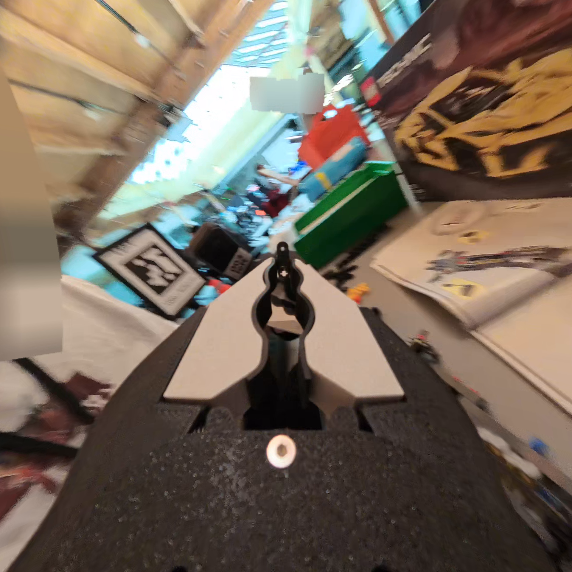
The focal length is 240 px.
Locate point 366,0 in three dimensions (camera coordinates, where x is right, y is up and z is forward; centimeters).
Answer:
(120.6, 427.5, 359.3)

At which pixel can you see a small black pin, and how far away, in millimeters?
(282,251), 147 millimeters

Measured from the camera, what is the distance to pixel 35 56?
2587mm

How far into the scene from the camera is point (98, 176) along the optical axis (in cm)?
463.3

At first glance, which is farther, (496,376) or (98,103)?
(98,103)

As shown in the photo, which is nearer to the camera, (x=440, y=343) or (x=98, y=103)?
(x=440, y=343)

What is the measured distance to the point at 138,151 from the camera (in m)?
4.468

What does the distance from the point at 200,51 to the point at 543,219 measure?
5.495 metres

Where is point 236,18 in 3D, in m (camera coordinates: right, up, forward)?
(-0.779, 4.198, 3.768)

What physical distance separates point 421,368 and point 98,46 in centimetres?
479.2

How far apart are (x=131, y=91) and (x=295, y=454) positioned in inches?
201.59

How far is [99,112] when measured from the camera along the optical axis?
3.749 m

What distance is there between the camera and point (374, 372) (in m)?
0.070

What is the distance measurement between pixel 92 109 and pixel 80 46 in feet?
2.887

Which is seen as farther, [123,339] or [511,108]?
[123,339]

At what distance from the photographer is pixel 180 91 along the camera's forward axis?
162.66 inches

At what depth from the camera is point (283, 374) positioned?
0.398m

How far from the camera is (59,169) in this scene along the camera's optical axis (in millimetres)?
4040
